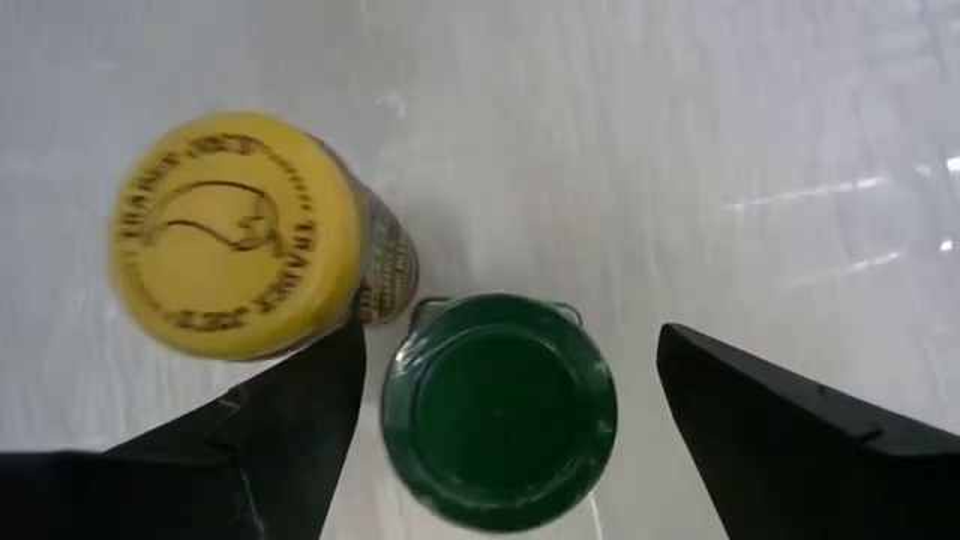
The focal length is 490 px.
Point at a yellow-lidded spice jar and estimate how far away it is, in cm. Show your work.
Location: (240, 234)
Endpoints: (113, 283), (362, 194)
Apparent span = √((362 − 113)² + (283 − 194)²) = 264 px
Physical span ≈ 4.8 cm
Depth = focal length × physical span / apparent span = 490 × 4.8 / 264 = 8.9 cm
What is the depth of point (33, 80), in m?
0.203
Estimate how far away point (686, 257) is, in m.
0.198
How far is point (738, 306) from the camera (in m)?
0.197
